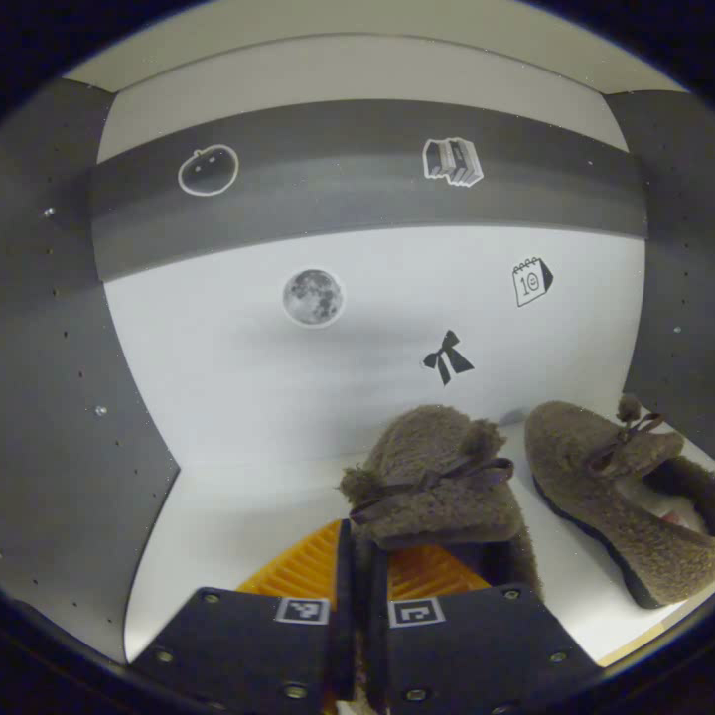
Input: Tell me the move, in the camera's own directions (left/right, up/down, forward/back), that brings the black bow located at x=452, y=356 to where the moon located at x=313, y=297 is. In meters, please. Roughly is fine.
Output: 0.11m left / 0.05m up / 0.03m back
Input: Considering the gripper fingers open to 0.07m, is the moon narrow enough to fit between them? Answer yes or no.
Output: Yes
